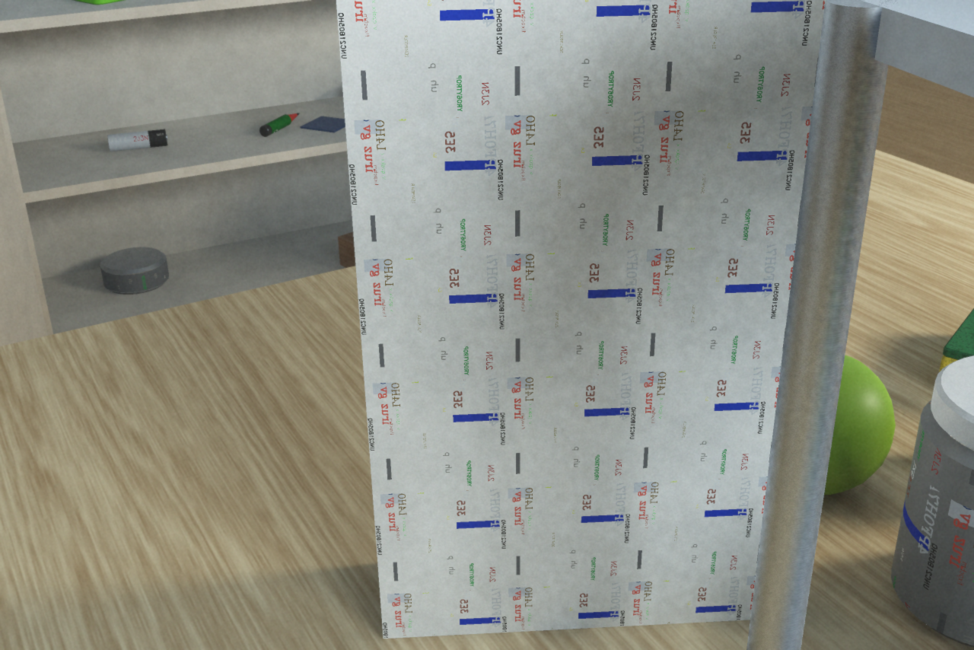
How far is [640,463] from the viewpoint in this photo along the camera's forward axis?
1.514ft

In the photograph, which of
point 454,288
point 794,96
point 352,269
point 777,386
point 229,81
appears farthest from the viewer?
point 229,81

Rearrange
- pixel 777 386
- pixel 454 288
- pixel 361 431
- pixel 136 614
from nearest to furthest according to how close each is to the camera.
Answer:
1. pixel 454 288
2. pixel 777 386
3. pixel 136 614
4. pixel 361 431

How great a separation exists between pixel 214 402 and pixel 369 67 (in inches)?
13.91

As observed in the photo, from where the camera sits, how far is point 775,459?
35.4cm

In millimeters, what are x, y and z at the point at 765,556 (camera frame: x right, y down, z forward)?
(92, 77, 370)

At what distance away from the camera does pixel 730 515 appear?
0.476 m

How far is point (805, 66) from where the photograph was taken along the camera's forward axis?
389 millimetres

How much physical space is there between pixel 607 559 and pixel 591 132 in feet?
0.629

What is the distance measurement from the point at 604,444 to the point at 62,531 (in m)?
0.294

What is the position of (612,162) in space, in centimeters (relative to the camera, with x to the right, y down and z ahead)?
(4.5, -5.8, 40.1)

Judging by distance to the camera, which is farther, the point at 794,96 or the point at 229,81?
the point at 229,81

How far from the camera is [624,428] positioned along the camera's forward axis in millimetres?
453

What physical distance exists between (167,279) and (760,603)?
1243 millimetres

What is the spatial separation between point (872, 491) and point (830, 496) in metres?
0.024

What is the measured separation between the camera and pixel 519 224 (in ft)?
1.346

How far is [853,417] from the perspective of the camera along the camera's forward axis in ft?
1.798

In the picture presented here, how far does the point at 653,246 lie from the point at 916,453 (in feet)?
0.543

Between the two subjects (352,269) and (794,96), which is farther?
(352,269)

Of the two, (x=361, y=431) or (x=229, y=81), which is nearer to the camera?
(x=361, y=431)

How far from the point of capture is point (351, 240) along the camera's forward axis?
4.958ft

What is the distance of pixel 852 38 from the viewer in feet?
0.945

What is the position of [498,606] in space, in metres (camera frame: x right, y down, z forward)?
(0.005, 0.124, 0.492)
